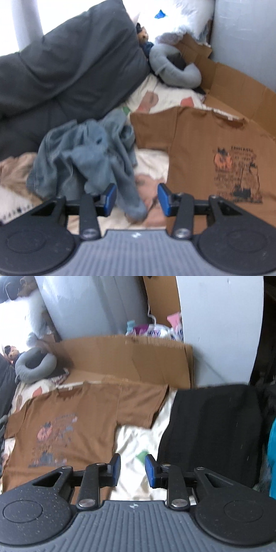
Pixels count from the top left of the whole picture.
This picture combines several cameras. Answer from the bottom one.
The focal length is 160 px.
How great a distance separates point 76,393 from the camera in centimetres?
73.0

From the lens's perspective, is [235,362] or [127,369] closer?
[235,362]

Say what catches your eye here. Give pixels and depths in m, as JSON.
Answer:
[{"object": "folded black garment", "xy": [211, 429], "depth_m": 0.367}, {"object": "patterned bed sheet", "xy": [136, 445], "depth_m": 0.496}]

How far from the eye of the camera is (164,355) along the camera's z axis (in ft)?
1.681

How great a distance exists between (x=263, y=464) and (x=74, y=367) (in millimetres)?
1102

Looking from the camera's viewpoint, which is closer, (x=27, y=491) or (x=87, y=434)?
(x=27, y=491)

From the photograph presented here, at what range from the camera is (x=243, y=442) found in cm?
33.8

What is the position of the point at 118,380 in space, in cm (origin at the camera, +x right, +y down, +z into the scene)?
(-9.7, -16.5, 76.5)

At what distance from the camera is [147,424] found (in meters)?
0.526

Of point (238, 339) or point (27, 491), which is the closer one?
point (27, 491)

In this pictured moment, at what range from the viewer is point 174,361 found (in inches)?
20.15

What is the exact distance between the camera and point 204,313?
368mm

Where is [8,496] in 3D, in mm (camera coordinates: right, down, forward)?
(-57, 36, 45)

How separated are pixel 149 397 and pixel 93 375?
0.424 meters

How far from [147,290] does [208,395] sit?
2.108ft

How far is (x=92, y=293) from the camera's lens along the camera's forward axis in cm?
52.8

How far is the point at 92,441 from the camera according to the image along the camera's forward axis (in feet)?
1.752

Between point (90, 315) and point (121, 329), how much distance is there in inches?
6.54
